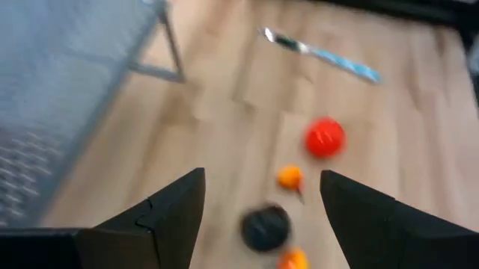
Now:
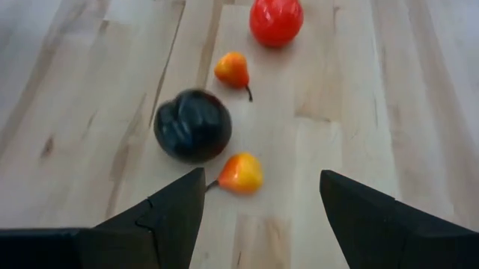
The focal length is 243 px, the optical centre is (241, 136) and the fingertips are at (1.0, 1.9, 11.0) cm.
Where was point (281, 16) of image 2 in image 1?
[329, 141]
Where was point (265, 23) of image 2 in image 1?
[317, 145]
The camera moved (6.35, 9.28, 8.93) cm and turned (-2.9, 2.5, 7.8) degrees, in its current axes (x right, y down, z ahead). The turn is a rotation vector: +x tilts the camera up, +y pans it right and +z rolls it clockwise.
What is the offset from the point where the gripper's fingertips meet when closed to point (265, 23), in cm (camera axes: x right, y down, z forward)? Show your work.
In image 1: (317, 145)
Lens distortion: small
With the camera's turn undone = (317, 145) rotated by (2.9, -2.5, -7.8) degrees = (305, 123)
Parallax in y = 123 - 23 = 100 px
Pixels from centre = 123 - 136 = -13 px
Depth = (focal length * move down - pixels from centre * move ahead) / parallax = (243 * 9.28 - (-13) * 8.93) / 100 = (2255.04 - (-116.09)) / 100 = 2371.13 / 100 = 23.7 cm
Right of the camera = (x - centre x) * depth / focal length = (265 - 241) * 23.7 / 243 = 2.3 cm
Down from the camera = (y - centre y) * depth / focal length = (23 - 136) * 23.7 / 243 = -11.0 cm
Offset = (right, down, depth) - fingertips = (2.3, -11.0, 23.7) - (1.0, 1.9, 11.0) = (1.3, -12.9, 12.7) cm
Would the fingertips close on that exact spot? no
